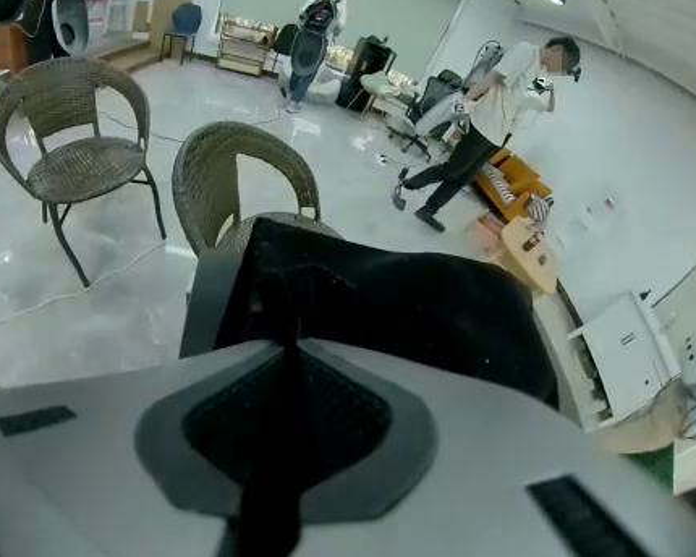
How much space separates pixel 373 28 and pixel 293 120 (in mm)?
2386

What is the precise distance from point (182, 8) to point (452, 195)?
4086mm

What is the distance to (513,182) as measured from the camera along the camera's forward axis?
2.951 m

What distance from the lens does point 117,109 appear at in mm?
1051

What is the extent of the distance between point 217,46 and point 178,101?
6.128ft

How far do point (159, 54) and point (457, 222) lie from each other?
4.287 m

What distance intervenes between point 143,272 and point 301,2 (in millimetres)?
4120

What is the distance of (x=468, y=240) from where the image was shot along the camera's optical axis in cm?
223.6

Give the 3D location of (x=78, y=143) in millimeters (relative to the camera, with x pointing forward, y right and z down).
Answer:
(459, -998, -453)

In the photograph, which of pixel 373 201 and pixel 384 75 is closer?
pixel 373 201

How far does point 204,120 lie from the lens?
4.905 ft

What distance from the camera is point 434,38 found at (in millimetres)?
2772

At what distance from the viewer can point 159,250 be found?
2.854ft

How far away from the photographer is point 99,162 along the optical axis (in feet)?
1.600

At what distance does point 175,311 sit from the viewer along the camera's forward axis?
0.810m

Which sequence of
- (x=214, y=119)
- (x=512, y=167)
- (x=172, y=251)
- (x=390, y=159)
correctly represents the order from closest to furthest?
(x=172, y=251) → (x=214, y=119) → (x=390, y=159) → (x=512, y=167)

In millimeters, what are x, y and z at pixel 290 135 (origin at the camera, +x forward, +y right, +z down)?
(1934, -499, -1320)

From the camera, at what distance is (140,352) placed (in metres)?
0.673

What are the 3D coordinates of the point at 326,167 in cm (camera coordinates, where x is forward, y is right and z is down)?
(186.7, -15.9, -91.5)

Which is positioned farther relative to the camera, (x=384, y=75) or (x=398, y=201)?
(x=384, y=75)

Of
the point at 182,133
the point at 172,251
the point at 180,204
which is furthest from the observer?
the point at 182,133

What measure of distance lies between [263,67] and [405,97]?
2.199m

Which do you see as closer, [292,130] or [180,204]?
[180,204]
